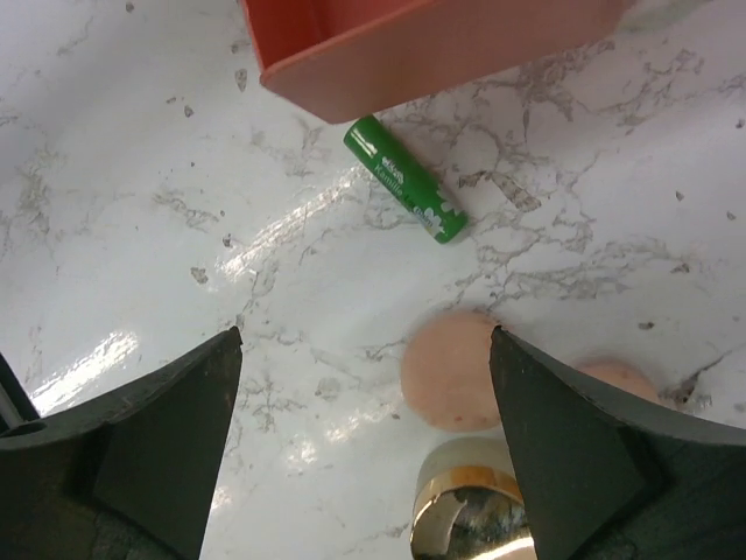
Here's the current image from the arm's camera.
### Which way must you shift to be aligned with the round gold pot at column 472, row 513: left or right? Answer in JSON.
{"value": "right"}

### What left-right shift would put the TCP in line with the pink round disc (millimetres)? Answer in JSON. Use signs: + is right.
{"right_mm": 40}

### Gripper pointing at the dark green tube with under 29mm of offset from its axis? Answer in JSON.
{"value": true}

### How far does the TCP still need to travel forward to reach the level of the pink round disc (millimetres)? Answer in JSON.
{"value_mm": 26}

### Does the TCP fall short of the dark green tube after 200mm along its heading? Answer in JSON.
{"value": false}

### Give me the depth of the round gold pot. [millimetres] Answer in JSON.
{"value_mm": 184}

